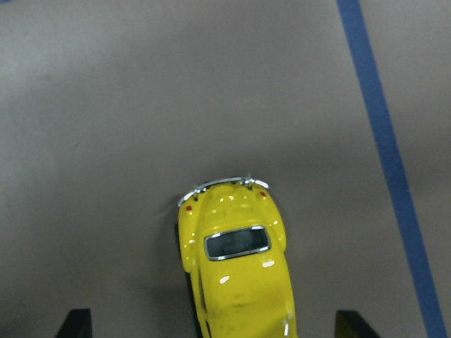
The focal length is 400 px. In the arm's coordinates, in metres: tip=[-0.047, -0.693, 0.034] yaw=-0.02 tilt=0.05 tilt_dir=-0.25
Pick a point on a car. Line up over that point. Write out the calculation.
Car: at (231, 230)
Where the gripper would land: (208, 314)
Offset right in the picture ≈ 0.010 m
Offset up in the picture ≈ 0.034 m
Picture right, in the arm's axes = (cos(yaw), sin(yaw)) = (cos(-0.02), sin(-0.02)) = (1.000, -0.020)
Picture up, in the arm's axes = (-sin(yaw), cos(yaw)) = (0.020, 1.000)
Move = offset right · picture right + offset up · picture up = 0.010 · (1.000, -0.020) + 0.034 · (0.020, 1.000) = (0.011, 0.034) m
New position = tip + move = (-0.047, -0.693) + (0.011, 0.034) = (-0.036, -0.659) m
Length of the move = √(0.011² + 0.034²) = 0.036 m
Lined up already (within 0.02 m)? 0.036 ≥ 0.02, so no
